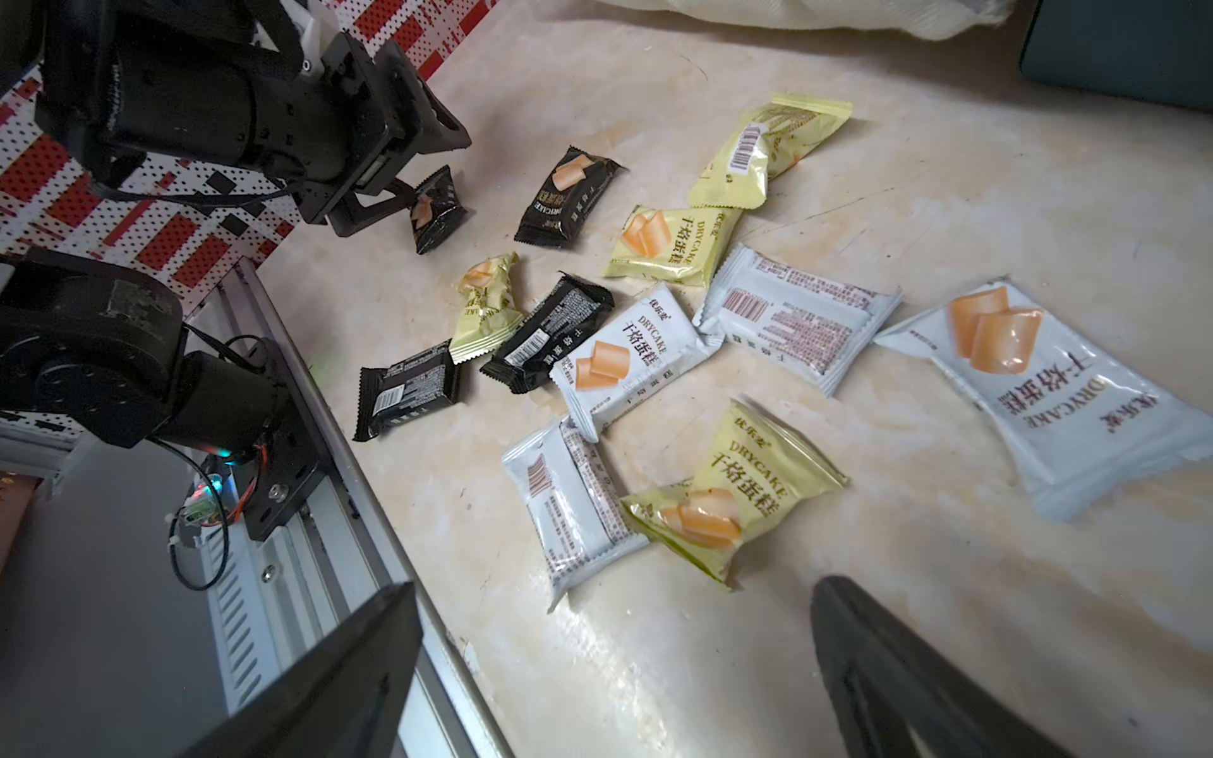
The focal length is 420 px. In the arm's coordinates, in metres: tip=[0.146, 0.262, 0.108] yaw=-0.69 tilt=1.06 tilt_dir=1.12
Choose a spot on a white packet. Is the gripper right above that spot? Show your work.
White packet: pixel (572, 505)
Spot straight below the gripper: (706, 632)
Gap right in the picture: about -0.052 m
Gap up in the picture: about 0.048 m
Picture right, in the arm's axes = (cos(yaw), sin(yaw)) = (cos(-0.69), sin(-0.69)) = (0.771, -0.637)
Picture up, in the arm's axes = (-sin(yaw), cos(yaw)) = (0.637, 0.771)
Move = gap right * picture right + gap up * picture up = -0.052 * (0.771, -0.637) + 0.048 * (0.637, 0.771) = (-0.010, 0.070) m
Target = tip + move = (0.146, 0.262) + (-0.010, 0.070) = (0.136, 0.332) m
Distance to move = sqrt((-0.010)^2 + 0.070^2) = 0.071 m
Lined up (within 0.02 m)? 0.071 >= 0.02, so no
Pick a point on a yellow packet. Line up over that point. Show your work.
Yellow packet: pixel (735, 498)
Spot straight below the gripper: (706, 632)
Gap right in the picture: about 0.023 m
Gap up in the picture: about 0.040 m
Picture right, in the arm's axes = (cos(yaw), sin(yaw)) = (cos(-0.69), sin(-0.69)) = (0.771, -0.637)
Picture up, in the arm's axes = (-sin(yaw), cos(yaw)) = (0.637, 0.771)
Move = gap right * picture right + gap up * picture up = 0.023 * (0.771, -0.637) + 0.040 * (0.637, 0.771) = (0.043, 0.016) m
Target = tip + move = (0.146, 0.262) + (0.043, 0.016) = (0.189, 0.278) m
Distance to move = sqrt(0.043^2 + 0.016^2) = 0.046 m
Already lined up (within 0.02 m)? 0.046 >= 0.02, so no
